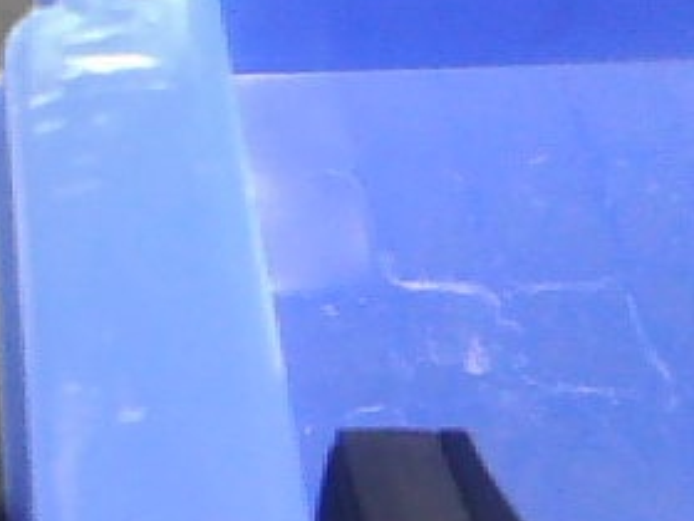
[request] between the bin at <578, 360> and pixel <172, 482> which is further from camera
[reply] the bin at <578, 360>
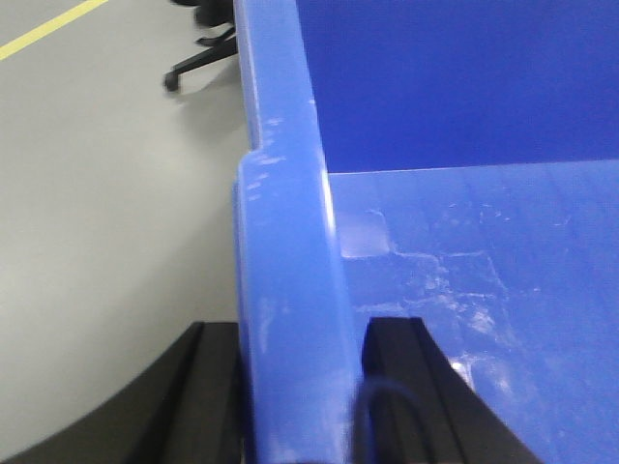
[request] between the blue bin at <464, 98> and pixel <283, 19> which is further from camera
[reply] the blue bin at <464, 98>
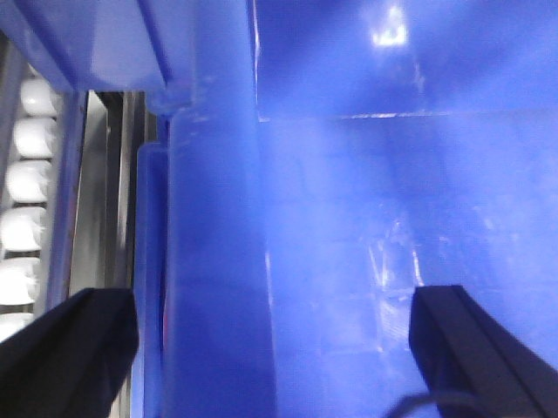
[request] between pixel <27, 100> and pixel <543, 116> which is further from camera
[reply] pixel <27, 100>
